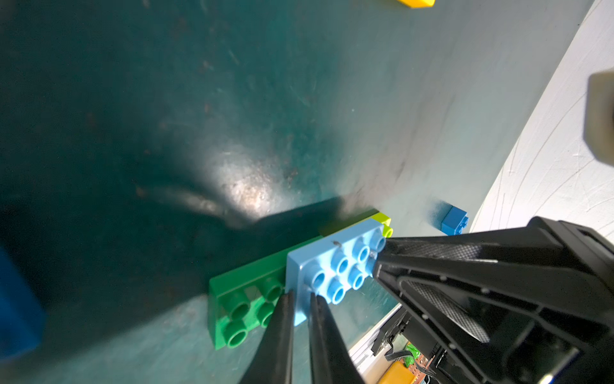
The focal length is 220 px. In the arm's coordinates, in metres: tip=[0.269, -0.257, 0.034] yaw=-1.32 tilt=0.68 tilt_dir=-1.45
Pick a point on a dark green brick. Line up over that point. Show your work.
Dark green brick: at (246, 292)
Where the gripper would land: (305, 309)
Error right in the image: about -0.020 m
Error up in the image: about 0.014 m
Image right, in the arm's axes = (cos(yaw), sin(yaw)) = (cos(-1.32), sin(-1.32)) = (0.248, -0.969)
Image up, in the arm's axes = (-sin(yaw), cos(yaw)) = (0.969, 0.248)
Move = error right * image right + error up * image up = -0.020 * (0.248, -0.969) + 0.014 * (0.969, 0.248) = (0.009, 0.023) m
Goal = tip + move = (0.269, -0.257) + (0.009, 0.023) = (0.278, -0.234) m
Distance to move = sqrt(0.009^2 + 0.023^2) = 0.025 m
Lined up before moving (within 0.02 m)? 0.025 >= 0.02, so no
